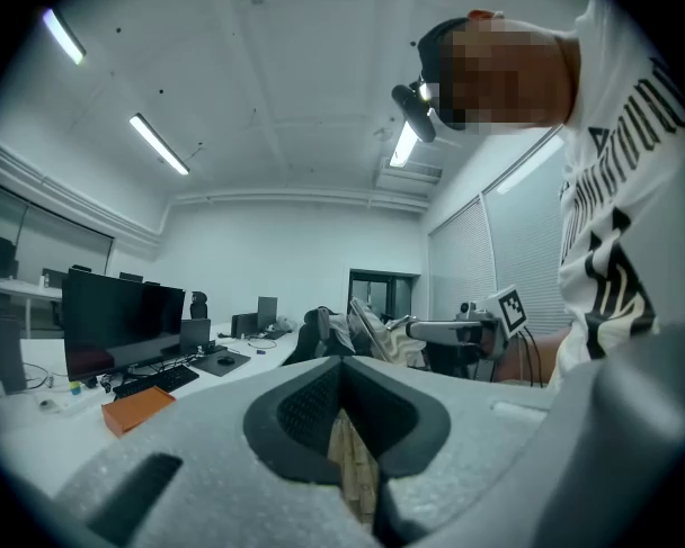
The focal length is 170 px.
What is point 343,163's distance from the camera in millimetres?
2606

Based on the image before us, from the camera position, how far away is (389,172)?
222.8 centimetres

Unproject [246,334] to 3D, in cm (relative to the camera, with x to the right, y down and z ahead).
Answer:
(-105.2, 66.6, 165.2)

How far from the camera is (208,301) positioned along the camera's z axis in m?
2.586

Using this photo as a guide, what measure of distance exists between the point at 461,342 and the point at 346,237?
274.1cm

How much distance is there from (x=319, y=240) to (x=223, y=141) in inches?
92.32

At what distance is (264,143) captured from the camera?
7.064 ft

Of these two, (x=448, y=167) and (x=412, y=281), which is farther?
(x=412, y=281)

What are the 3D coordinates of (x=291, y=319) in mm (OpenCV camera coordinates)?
(-773, 682, 2456)

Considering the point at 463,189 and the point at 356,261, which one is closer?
the point at 463,189

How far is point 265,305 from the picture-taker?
1950 mm

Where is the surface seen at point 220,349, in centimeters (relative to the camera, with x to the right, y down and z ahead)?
(-98.7, 61.1, 113.1)

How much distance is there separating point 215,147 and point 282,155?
119.3cm

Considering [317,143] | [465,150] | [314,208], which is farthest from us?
[314,208]

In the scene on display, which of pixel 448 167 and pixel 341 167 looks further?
pixel 341 167

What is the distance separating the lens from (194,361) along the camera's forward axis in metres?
0.808

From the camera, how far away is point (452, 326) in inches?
8.09

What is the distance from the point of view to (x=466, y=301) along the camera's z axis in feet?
5.381

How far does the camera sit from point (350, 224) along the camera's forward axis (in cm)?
289.2

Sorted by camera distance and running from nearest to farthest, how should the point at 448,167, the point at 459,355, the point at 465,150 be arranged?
the point at 459,355 → the point at 465,150 → the point at 448,167

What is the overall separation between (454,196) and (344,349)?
244.4 cm

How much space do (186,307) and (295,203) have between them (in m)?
2.918

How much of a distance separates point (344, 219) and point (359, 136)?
4.459 feet
